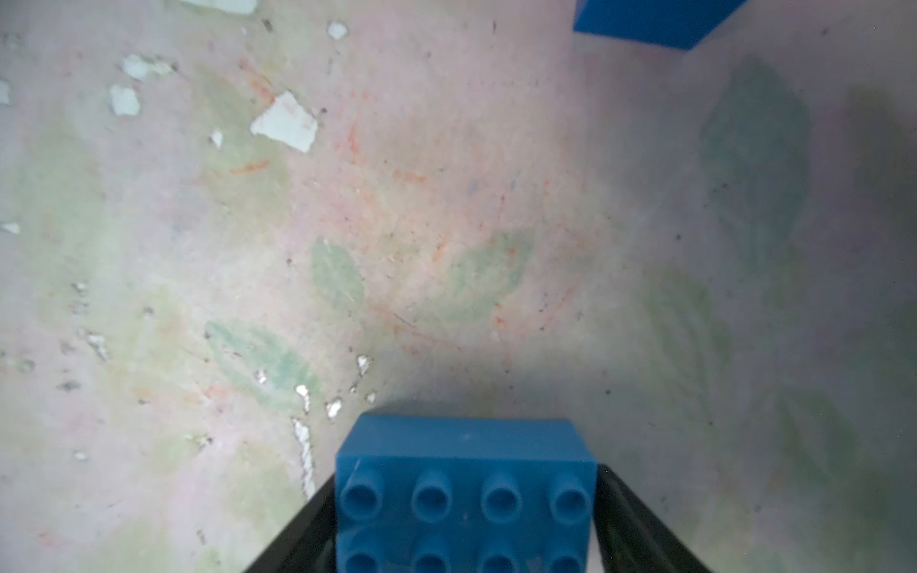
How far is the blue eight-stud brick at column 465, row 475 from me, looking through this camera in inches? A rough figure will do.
It's roughly 3 inches from the lens.
